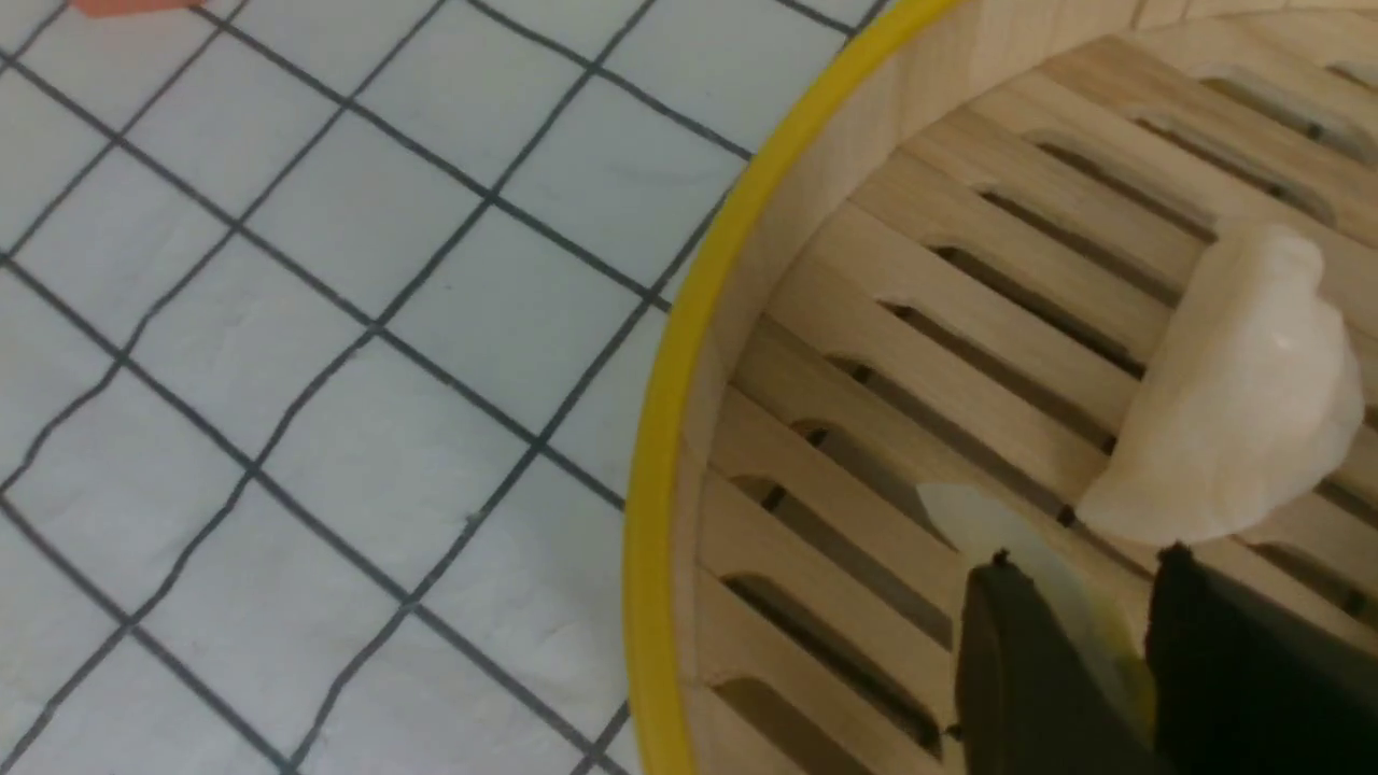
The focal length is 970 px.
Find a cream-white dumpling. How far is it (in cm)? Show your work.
Pixel: (1227, 408)
Edge pixels: (1180, 542), (1322, 258)
Span in the image = sqrt((1322 - 1180)**2 + (542 - 258)**2) = 318 px
True span ~ 4.8 cm
Depth = focal length * true span / span in the image = 970 * 4.8 / 318 = 14.6 cm
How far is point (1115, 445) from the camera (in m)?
0.159
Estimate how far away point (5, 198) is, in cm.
25.8
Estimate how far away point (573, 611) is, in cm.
19.3
